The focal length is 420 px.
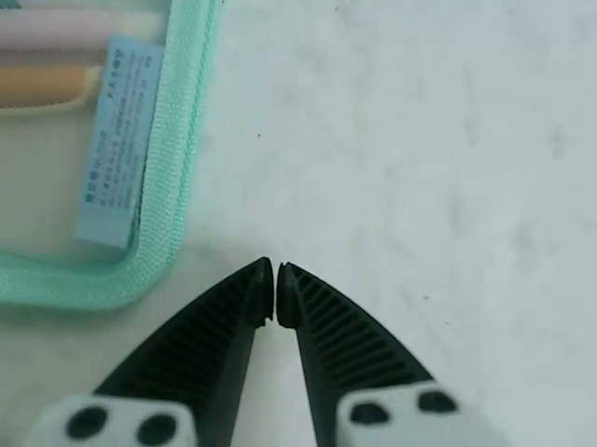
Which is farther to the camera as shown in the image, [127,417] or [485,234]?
[485,234]

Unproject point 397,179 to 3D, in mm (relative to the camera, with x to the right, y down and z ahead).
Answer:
(37, -19, 175)

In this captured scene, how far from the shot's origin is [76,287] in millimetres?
144

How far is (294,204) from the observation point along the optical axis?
0.555 ft

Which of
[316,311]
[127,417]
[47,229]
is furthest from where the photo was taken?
[47,229]

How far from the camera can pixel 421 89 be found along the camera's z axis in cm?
18.1

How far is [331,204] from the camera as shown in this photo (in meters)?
0.171

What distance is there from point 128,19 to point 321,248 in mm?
116

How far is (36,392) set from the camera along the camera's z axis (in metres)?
0.153

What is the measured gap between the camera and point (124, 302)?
14.7 cm

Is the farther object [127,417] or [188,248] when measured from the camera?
[188,248]

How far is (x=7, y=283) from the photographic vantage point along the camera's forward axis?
0.142 m

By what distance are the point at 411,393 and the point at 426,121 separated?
0.421 feet

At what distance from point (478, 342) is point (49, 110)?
0.622 ft

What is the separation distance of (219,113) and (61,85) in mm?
59

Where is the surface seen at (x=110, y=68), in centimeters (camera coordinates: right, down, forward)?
(-7.1, -5.6, 15.2)

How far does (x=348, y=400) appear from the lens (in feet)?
0.259

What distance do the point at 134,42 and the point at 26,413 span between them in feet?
0.463

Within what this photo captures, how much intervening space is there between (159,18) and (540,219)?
6.82 inches

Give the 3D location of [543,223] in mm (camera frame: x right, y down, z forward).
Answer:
(97, 0, 175)

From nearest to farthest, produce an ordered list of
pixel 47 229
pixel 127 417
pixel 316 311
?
pixel 127 417 → pixel 316 311 → pixel 47 229

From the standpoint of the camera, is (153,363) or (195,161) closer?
(153,363)

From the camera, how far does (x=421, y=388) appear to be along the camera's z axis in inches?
3.24
